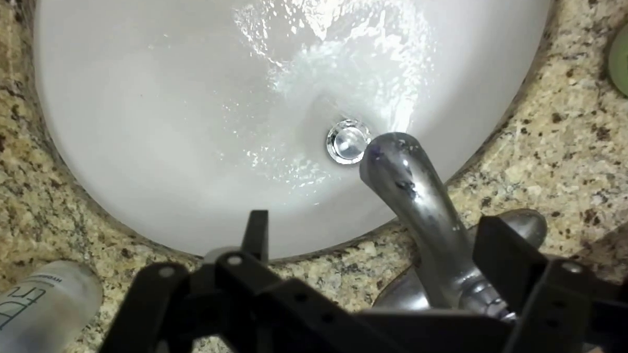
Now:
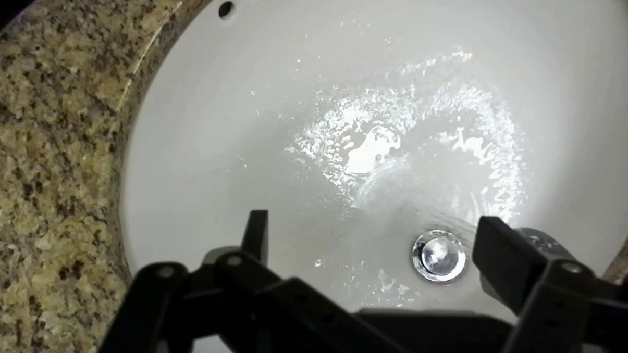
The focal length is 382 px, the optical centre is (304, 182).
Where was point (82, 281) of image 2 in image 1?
[6, 154]
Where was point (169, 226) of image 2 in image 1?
[91, 103]
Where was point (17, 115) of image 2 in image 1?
out of view
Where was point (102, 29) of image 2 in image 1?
out of view
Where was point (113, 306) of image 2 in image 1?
[42, 177]
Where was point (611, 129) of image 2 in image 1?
[501, 45]
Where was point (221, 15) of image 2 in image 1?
out of view
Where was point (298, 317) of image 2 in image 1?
on the gripper
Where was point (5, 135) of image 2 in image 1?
out of view
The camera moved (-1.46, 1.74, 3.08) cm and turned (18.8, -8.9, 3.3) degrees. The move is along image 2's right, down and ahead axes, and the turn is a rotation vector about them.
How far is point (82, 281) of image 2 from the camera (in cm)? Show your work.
Match in image 1: (6, 154)
Lens distortion: small
Without the rotation = (6, 154) rotated by (-18.8, 8.9, -3.3) degrees = (86, 293)
Parallax in y = 293 − 281 = 12 px
Pixels from centre = 293 − 182 = 111 px
Depth = (focal length × move down − pixels from centre × move ahead) ÷ parallax = (382 × 1.74 − 111 × 3.08) ÷ 12 = (664.68 − 341.88) ÷ 12 = 322.8 ÷ 12 = 26.9 cm
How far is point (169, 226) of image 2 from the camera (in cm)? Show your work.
Match in image 1: (91, 103)
Lens distortion: small
Without the rotation = (91, 103) rotated by (-18.8, 8.9, -3.3) degrees = (164, 241)
Parallax in y = 241 − 226 = 15 px
Pixels from centre = 241 − 182 = 59 px
Depth = (focal length × move down − pixels from centre × move ahead) ÷ parallax = (382 × 1.74 − 59 × 3.08) ÷ 15 = (664.68 − 181.72) ÷ 15 = 482.96 ÷ 15 = 32.2 cm
